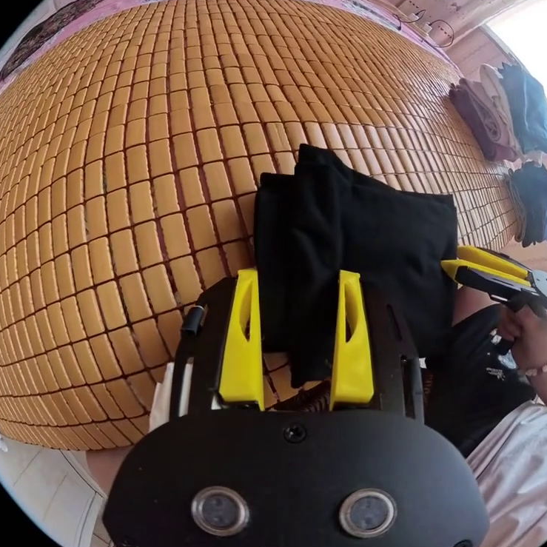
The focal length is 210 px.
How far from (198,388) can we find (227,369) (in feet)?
0.042

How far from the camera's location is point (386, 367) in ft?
0.207

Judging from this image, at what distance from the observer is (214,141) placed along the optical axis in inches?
7.34

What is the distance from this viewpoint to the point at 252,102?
0.668ft

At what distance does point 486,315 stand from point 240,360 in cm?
43.8

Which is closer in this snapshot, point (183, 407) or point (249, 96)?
point (183, 407)

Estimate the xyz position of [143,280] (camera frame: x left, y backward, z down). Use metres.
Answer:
(0.116, -0.166, 0.006)

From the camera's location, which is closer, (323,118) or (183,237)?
(183,237)

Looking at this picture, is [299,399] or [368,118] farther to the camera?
[368,118]

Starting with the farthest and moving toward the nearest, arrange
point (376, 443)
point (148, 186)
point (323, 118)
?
point (323, 118), point (148, 186), point (376, 443)

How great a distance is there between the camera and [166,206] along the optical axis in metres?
0.176

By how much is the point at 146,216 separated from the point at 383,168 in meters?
0.291

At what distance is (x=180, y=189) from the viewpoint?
18.0 cm

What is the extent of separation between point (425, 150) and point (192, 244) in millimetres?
398

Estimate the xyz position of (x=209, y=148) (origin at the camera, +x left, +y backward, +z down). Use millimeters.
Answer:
(69, -185, -125)

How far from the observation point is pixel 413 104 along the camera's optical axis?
277mm

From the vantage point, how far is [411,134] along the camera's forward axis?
260 mm

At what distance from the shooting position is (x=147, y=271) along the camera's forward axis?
168 mm

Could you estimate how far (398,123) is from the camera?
256 mm

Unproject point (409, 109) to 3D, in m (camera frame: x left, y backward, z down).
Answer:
(-0.254, -0.270, -0.325)

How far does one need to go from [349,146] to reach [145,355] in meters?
0.323

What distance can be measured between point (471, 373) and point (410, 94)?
56.3cm

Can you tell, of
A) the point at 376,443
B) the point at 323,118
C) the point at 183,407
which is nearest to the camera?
the point at 376,443
